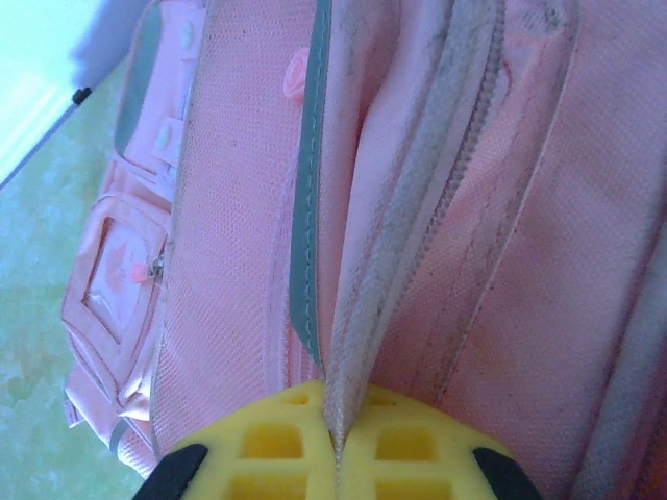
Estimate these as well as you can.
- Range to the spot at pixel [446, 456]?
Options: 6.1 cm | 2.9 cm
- 6.1 cm
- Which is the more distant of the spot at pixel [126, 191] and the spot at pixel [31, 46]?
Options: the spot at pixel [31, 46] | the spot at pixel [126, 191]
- the spot at pixel [31, 46]
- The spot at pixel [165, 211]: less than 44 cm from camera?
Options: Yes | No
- Yes
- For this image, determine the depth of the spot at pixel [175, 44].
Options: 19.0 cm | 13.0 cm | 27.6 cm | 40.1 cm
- 27.6 cm
